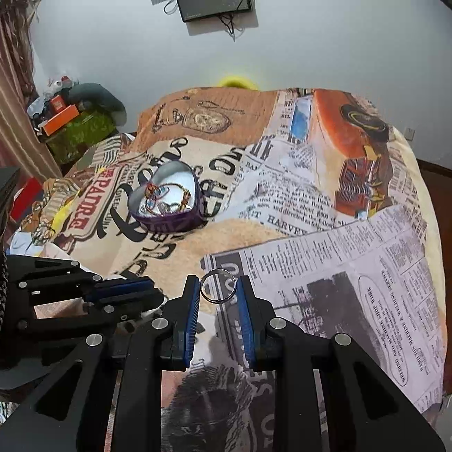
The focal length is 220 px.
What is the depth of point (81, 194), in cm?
34.5
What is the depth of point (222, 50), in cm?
93.7
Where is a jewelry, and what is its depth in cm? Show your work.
Location: (216, 270)
Edges: (205, 299), (231, 273)
Span in the image = sqrt((231 - 205)^2 + (299 - 273)^2) = 37 px
Physical span: about 3.3 cm
Distance = focal length * physical span / span in the image = 220 * 3.3 / 37 = 19.6 cm
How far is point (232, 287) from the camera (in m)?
0.18
